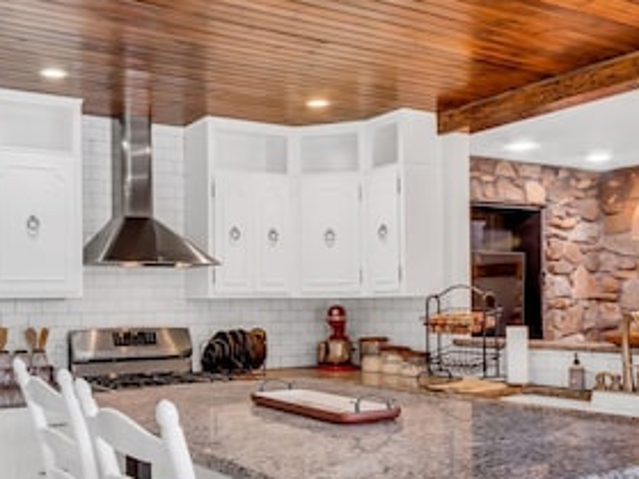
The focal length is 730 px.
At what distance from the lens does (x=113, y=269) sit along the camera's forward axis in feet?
13.6

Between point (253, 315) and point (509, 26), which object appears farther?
point (253, 315)

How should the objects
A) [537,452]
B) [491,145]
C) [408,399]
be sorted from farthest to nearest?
[491,145]
[408,399]
[537,452]

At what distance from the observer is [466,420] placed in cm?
195

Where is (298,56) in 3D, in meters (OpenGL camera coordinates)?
(-0.11, 0.81, -3.39)

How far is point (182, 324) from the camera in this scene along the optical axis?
439 cm

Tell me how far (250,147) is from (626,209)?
336cm

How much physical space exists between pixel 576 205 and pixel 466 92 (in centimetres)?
258

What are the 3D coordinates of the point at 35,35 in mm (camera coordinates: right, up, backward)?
(-1165, 833, -2927)

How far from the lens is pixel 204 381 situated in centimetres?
391

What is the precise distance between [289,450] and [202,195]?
9.60 ft

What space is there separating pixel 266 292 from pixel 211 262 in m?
0.53

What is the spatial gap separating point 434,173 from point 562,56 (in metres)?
1.04

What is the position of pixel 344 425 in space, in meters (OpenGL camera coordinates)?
(0.06, -0.47, -1.83)

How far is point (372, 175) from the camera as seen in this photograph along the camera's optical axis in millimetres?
4459

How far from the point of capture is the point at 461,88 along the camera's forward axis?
4.08 metres

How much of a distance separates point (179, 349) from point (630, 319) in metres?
2.34

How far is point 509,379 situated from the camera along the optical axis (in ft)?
12.2

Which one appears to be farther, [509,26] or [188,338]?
[188,338]

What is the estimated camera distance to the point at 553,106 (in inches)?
157

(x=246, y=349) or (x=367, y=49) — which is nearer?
(x=367, y=49)

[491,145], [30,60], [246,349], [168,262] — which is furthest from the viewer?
[491,145]

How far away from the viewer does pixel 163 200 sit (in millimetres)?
4352
